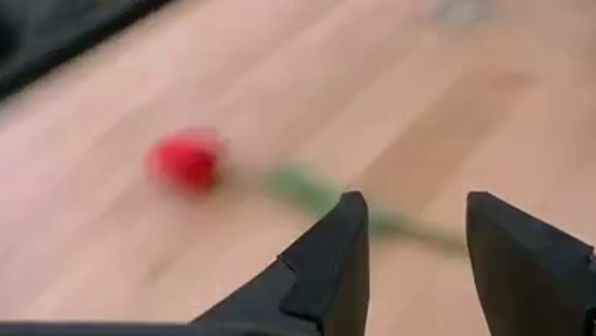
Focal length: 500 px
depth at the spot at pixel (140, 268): 29.6 centimetres
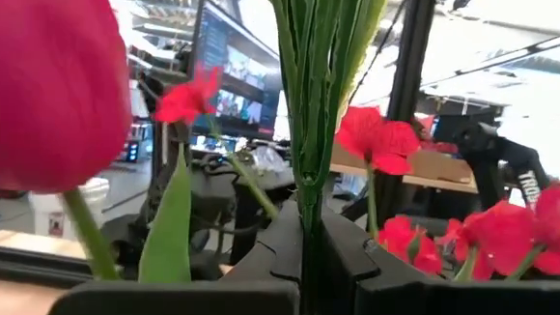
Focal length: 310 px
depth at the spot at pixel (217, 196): 36.7 centimetres
